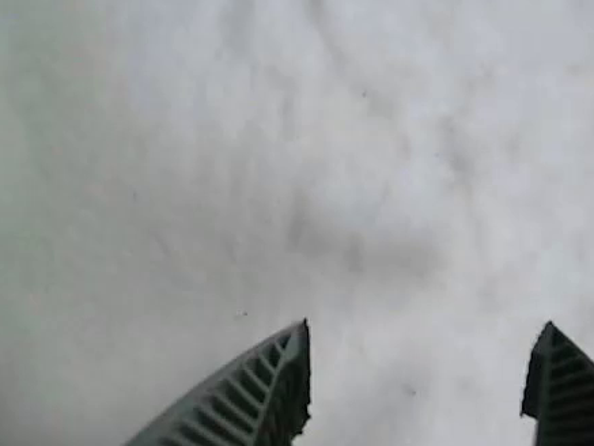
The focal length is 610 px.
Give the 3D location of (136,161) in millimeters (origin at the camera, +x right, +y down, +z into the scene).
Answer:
(-42, -16, 167)

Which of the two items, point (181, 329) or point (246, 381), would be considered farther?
point (181, 329)

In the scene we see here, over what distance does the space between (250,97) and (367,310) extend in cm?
6.3

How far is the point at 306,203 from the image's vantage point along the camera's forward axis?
0.16 m

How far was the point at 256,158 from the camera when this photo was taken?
160 mm

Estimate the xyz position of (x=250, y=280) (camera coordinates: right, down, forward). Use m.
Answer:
(-0.012, 0.015, 0.162)

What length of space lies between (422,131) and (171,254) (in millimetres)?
73

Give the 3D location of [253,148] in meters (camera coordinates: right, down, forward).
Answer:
(-0.011, -0.019, 0.160)

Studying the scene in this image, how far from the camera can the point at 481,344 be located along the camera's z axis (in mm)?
150

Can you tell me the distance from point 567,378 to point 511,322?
4.7 cm

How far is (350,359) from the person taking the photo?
158 mm

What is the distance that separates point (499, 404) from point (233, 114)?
0.328ft

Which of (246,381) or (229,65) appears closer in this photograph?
(246,381)

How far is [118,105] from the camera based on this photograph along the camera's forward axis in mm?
168

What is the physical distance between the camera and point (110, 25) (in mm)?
167

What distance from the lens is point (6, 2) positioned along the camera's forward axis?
0.568ft

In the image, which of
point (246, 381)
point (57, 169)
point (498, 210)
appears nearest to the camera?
point (246, 381)

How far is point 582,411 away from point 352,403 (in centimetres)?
7.2

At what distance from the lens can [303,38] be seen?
156mm

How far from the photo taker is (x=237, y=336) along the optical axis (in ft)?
0.54

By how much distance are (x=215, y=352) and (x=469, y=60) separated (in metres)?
0.10

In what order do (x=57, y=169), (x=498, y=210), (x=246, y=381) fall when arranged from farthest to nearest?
(x=57, y=169), (x=498, y=210), (x=246, y=381)
